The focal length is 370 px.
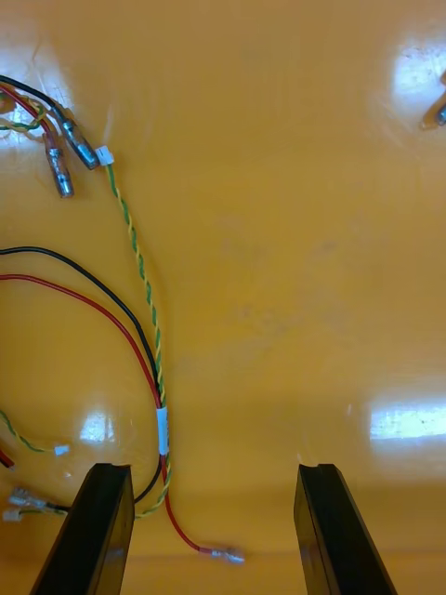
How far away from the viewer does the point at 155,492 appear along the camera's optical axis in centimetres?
17.2

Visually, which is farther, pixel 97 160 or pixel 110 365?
pixel 110 365

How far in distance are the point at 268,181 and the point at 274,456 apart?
0.388 feet

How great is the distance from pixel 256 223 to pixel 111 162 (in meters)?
0.06

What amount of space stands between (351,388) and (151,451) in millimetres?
92

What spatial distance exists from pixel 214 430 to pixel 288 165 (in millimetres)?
113

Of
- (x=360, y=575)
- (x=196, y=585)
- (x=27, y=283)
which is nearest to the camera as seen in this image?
(x=360, y=575)

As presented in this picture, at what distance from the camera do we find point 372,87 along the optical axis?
12.1cm

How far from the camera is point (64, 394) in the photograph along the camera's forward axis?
6.16 inches

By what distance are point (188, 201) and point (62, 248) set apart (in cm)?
5.1

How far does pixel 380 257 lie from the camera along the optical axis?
5.44 inches

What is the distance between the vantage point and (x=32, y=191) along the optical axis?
13.2 cm

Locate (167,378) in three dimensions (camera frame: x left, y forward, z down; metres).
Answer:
(0.020, 0.154, 0.034)

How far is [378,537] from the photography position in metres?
0.18

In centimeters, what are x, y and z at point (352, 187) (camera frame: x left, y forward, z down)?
(-4.9, 13.1, -3.9)

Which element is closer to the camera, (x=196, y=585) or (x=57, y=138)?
(x=57, y=138)

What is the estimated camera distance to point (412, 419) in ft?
0.52

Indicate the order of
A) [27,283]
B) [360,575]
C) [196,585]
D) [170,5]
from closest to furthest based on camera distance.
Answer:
[360,575] → [170,5] → [27,283] → [196,585]

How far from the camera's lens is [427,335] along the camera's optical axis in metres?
0.15

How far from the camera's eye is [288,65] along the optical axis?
4.71 inches

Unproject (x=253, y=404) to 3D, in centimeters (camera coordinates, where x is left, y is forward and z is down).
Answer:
(-1.6, 15.7, 4.6)

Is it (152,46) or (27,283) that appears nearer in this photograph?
(152,46)

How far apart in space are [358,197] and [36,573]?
0.23 metres
